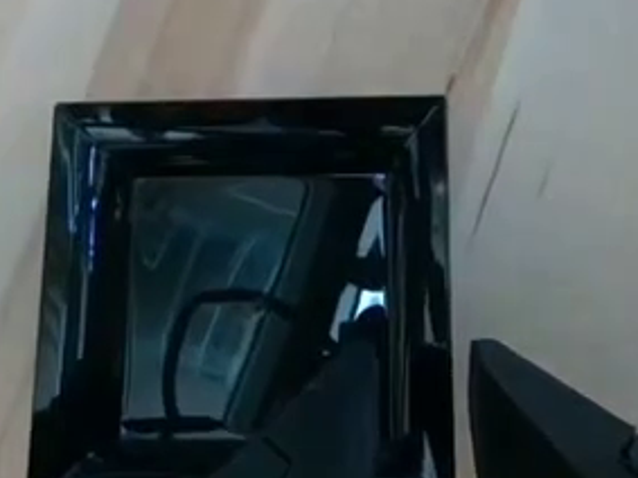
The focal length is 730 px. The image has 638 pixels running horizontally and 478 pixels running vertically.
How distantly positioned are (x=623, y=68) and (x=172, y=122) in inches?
3.02

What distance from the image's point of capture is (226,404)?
115 mm

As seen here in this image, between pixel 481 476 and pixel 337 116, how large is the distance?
0.186 feet

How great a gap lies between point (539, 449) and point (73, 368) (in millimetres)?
70

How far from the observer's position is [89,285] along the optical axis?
0.116 metres

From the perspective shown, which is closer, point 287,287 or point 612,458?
point 612,458

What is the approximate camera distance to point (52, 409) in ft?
0.359

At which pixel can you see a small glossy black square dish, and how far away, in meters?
(242,305), 0.118 meters

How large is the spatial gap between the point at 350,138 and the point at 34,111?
0.060m

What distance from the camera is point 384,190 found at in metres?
0.118

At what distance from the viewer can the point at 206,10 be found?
0.449 ft

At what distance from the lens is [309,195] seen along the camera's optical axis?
4.71 inches

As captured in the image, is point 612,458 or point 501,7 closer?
point 612,458

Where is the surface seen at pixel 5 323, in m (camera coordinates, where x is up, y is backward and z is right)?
(-0.015, -0.129, -0.053)

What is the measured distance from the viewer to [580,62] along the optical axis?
0.127m

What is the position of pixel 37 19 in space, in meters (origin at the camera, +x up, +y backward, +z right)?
(0.040, -0.140, -0.052)

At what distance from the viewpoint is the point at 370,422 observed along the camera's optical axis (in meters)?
0.084

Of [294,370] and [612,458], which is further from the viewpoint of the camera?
[294,370]
